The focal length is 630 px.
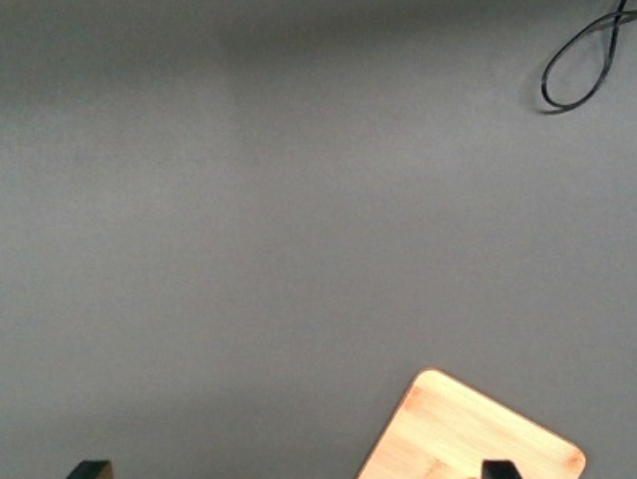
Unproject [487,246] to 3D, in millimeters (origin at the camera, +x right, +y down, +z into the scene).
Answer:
(143, 6, 526)

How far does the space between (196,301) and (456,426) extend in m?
0.248

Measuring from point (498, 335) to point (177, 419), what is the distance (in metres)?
0.290

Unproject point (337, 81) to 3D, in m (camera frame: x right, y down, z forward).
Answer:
(0.016, -0.132, 0.528)

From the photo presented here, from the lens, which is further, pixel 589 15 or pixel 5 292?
pixel 5 292

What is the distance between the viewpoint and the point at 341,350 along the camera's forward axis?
0.537 meters

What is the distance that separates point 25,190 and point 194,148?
0.508 feet

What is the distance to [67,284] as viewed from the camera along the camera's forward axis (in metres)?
0.549

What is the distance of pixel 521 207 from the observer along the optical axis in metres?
0.523

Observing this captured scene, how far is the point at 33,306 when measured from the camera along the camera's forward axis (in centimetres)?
55.2

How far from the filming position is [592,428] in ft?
1.730

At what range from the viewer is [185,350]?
1.790 feet

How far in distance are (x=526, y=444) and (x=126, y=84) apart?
1.505ft

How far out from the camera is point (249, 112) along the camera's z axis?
53.3 cm

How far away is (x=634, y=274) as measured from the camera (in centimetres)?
52.0

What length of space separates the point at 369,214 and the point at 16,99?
1.050ft

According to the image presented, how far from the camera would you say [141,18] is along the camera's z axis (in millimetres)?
536

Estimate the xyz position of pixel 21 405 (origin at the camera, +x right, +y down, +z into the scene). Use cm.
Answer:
(-26.6, 14.9, 55.7)

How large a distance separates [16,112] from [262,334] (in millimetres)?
286
